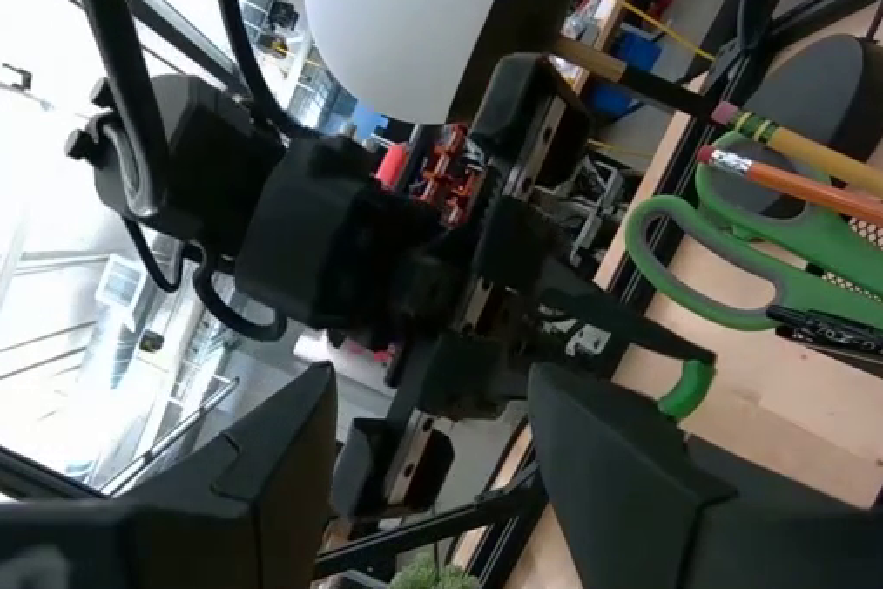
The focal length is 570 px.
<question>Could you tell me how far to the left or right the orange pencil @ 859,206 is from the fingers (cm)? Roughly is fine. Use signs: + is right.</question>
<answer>15</answer>
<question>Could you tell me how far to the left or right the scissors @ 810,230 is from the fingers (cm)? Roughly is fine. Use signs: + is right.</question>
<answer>14</answer>
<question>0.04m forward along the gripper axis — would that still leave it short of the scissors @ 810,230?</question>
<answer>Yes</answer>
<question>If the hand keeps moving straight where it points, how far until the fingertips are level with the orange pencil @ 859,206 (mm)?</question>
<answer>87</answer>
